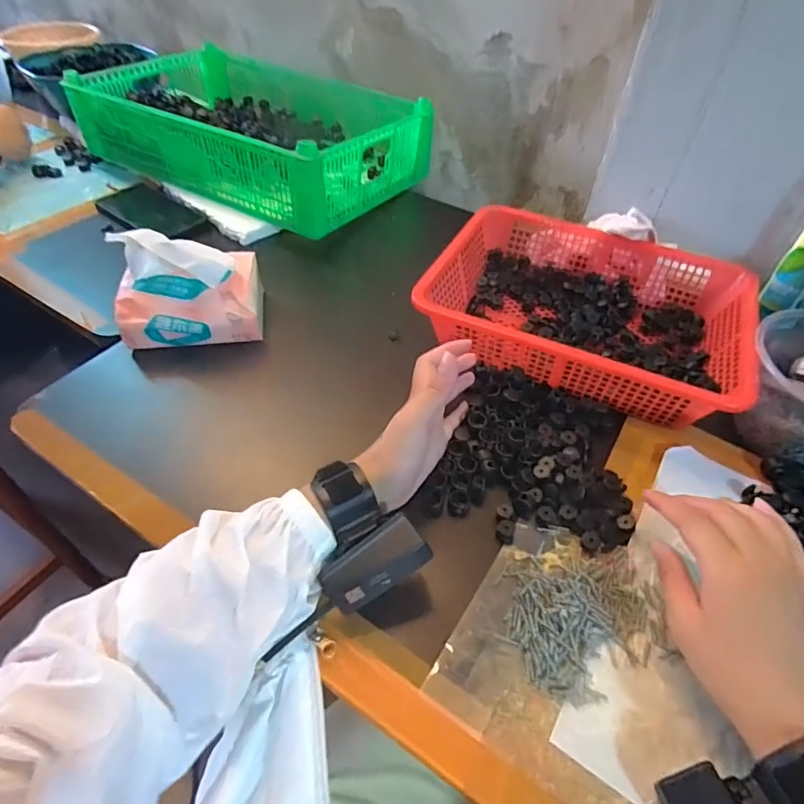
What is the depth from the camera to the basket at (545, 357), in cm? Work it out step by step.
Opposite edges: (412, 289), (758, 377)
Physical size parallel to the image plane ≈ 37.0 cm
Size in pixels = sqrt((758 - 412)^2 + (377 - 289)^2) = 357 px
Focal length ≈ 500 px
Depth = focal length * physical size / size in pixels = 500 * 37.0 / 357 = 51.8 cm
